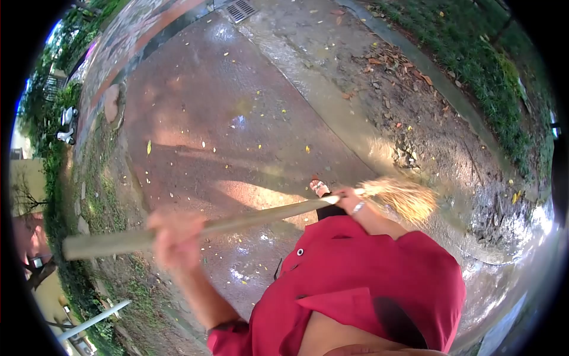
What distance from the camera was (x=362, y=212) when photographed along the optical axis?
48.9 cm

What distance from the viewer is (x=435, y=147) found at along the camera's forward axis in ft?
3.94

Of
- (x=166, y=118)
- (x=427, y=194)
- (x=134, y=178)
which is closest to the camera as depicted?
(x=427, y=194)

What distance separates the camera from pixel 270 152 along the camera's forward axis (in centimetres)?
140.7

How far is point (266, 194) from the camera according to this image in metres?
1.45

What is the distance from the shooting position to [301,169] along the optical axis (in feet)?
4.51

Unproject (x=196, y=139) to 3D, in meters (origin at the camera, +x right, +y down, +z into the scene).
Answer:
(-0.879, -0.385, 1.538)

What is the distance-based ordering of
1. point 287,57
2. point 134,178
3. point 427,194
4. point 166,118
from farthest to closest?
point 134,178 → point 166,118 → point 287,57 → point 427,194

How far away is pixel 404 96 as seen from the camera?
3.961 ft

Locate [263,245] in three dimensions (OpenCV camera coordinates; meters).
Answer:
(-0.219, 0.546, 1.459)

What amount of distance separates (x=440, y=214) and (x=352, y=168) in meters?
1.03

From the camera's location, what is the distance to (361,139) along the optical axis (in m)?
1.34

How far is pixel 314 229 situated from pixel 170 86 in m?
2.16

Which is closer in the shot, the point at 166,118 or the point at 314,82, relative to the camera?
the point at 314,82

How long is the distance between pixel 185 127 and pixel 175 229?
1728mm

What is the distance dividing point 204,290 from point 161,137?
6.464 ft

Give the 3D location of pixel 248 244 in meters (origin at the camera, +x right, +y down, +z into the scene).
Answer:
(-0.353, 0.550, 1.485)

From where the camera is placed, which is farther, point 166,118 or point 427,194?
point 166,118

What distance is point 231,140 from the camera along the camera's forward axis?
1.45 metres

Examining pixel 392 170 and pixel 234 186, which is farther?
pixel 234 186

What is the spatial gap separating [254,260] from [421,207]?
148.4 centimetres

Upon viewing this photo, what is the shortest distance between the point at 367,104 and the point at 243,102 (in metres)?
1.02

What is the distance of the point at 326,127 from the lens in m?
1.33
